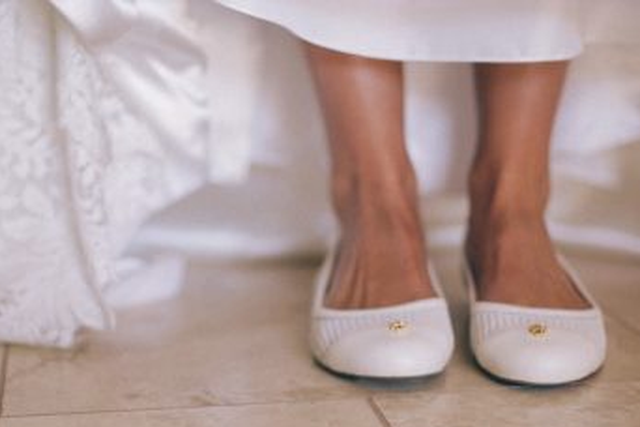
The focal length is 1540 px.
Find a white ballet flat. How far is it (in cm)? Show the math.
Position in the image: (536, 338)
Opposite edges: (468, 326), (603, 349)
Size in the image = sqrt((603 - 468)**2 + (349 - 326)**2) = 137 px
Real size ~ 8.7 cm
Depth = focal length * real size / size in the image = 1540 * 8.7 / 137 = 97.8 cm
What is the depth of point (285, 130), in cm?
120.0
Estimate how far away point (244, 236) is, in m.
1.258
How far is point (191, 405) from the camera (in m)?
0.954
